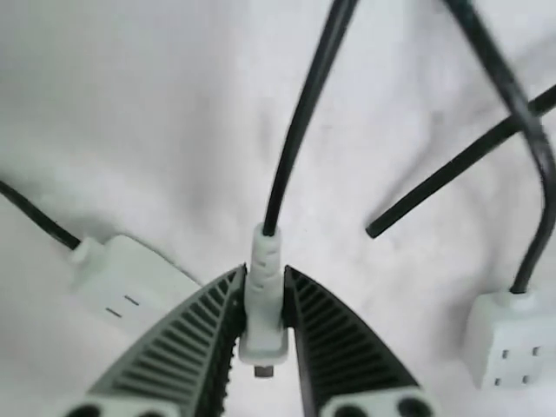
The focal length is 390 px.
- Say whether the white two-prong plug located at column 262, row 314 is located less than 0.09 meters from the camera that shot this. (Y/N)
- N.
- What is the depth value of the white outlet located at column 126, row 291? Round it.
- 0.16 meters.
